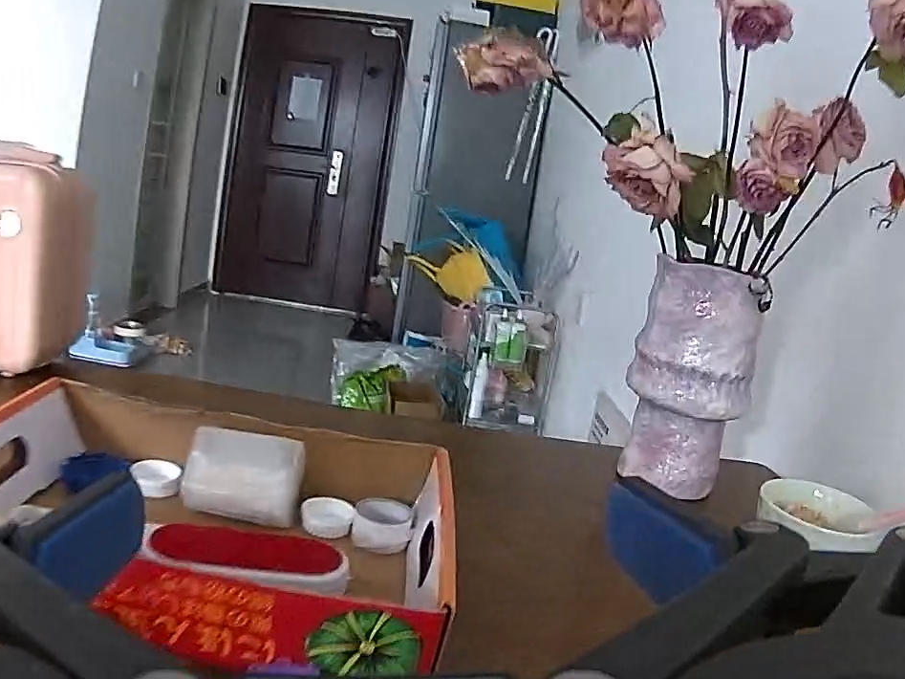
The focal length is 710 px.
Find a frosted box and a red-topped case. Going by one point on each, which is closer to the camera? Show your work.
Frosted box: at (241, 472), depth ≈ 50.4 cm
Red-topped case: at (246, 557), depth ≈ 41.8 cm
Comparison: 41.8 < 50.4
Closer to the camera: red-topped case
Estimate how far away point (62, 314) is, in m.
0.747
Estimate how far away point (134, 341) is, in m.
3.168
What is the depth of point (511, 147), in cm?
311.7
